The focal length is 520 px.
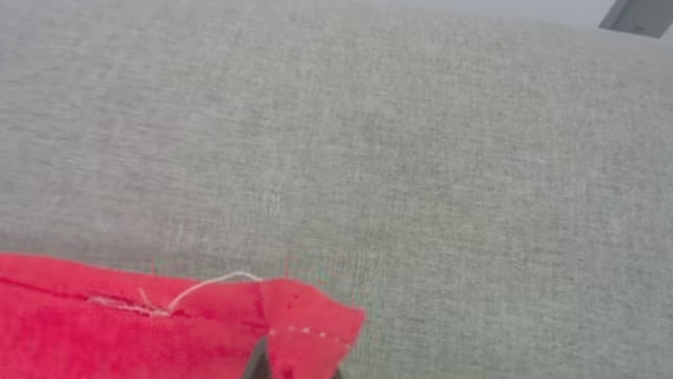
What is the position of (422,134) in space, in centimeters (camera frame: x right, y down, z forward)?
(3.1, -1.9, 19.9)

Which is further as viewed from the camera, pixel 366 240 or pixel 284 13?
pixel 284 13

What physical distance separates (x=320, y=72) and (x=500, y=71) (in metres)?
0.072

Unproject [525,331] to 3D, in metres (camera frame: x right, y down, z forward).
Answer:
(0.059, 0.045, 0.165)

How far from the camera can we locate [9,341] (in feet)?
0.427

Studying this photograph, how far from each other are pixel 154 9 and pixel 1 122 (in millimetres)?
78

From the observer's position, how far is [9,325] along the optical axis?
0.132 metres

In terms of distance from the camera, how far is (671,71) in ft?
0.765

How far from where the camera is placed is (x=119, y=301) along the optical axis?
0.456 ft

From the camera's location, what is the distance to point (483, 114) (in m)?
0.208

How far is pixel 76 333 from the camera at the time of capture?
133 millimetres

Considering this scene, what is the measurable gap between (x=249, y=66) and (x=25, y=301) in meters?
0.119

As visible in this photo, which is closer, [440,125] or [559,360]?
[559,360]

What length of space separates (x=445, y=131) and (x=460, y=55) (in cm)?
4.0

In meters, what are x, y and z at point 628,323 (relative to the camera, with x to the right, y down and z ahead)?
(0.093, 0.043, 0.171)

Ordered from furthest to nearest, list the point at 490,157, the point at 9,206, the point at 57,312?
the point at 490,157
the point at 9,206
the point at 57,312

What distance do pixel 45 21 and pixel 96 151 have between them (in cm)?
7.3

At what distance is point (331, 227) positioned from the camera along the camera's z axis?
0.569 feet

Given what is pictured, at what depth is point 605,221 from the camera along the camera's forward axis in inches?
7.44

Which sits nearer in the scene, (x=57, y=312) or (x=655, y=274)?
(x=57, y=312)

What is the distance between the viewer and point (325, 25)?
225mm

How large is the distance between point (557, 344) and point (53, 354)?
149 millimetres

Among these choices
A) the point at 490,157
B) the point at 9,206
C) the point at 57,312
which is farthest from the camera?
the point at 490,157
